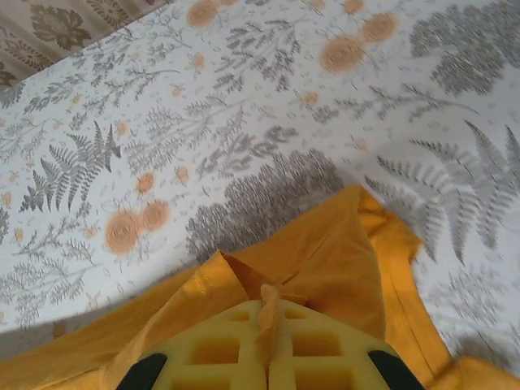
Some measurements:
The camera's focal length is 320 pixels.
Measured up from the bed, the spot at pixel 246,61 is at 0 millimeters.
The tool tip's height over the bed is 172 millimeters.
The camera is 266 millimeters above the bed.
